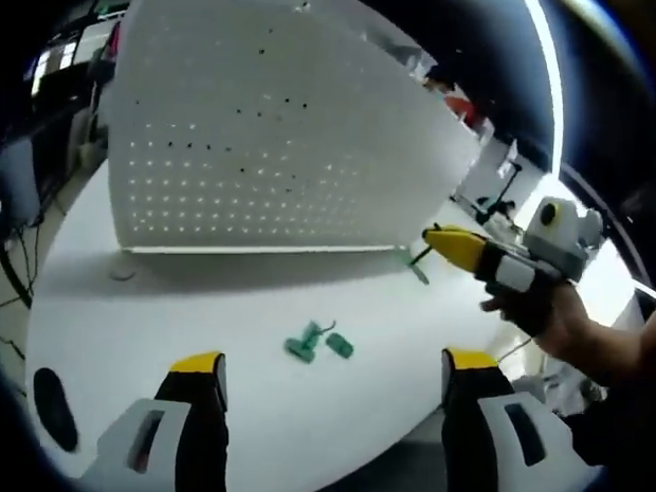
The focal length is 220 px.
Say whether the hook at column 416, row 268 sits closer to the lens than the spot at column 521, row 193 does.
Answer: yes
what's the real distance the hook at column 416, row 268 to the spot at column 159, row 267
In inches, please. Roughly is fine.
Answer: 23 inches
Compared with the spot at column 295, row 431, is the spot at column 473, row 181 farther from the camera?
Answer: yes
